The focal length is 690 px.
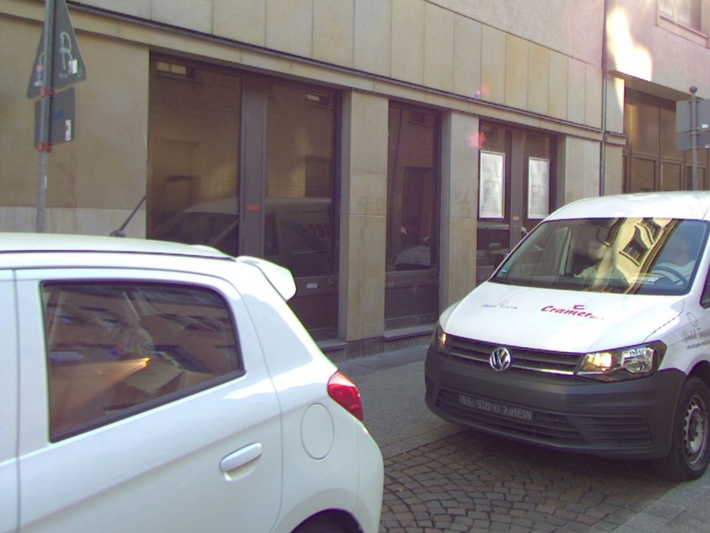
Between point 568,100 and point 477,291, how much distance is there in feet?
20.9

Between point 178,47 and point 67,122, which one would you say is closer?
point 67,122

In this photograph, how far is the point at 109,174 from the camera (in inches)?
204

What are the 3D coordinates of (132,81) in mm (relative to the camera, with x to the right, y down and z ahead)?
(-1764, -1399, 5247)

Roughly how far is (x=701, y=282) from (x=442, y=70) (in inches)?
174

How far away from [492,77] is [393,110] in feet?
6.42

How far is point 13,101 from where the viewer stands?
15.1ft

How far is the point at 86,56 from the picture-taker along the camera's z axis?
4.96 m

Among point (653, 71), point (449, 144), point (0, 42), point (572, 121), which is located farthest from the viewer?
point (653, 71)

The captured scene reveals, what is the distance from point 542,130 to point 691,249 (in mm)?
5069

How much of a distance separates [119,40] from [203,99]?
93cm

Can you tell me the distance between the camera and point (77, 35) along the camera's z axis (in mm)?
4885

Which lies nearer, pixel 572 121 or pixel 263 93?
pixel 263 93

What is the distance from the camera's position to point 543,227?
19.8 ft

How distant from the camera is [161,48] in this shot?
217 inches

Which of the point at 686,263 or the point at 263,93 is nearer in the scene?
the point at 686,263

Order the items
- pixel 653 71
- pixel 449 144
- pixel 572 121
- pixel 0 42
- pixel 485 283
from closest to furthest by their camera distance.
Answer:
1. pixel 0 42
2. pixel 485 283
3. pixel 449 144
4. pixel 572 121
5. pixel 653 71

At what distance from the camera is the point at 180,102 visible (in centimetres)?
572

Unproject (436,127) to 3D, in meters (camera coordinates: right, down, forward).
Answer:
(1.00, -1.67, 8.66)

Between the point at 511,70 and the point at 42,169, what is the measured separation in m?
6.74

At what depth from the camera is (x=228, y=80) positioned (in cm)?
614

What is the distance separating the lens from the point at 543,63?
32.9ft

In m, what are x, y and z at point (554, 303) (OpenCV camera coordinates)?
(1.29, 0.23, 4.68)
